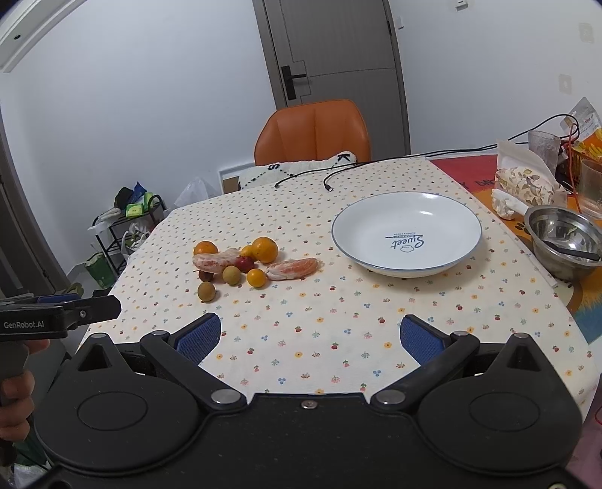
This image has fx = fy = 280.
Query: Tell me the distance between the camera and the spot at pixel (316, 374). Use m.
Result: Its depth is about 0.243 m.
Query: How far from the camera would you say the spot at pixel (211, 104) is (m)?
Result: Somewhere near 1.615 m.
Query: Please verify whether the lens is less than 0.9 m from the spot at pixel (222, 132). Reply YES or NO.
Result: NO
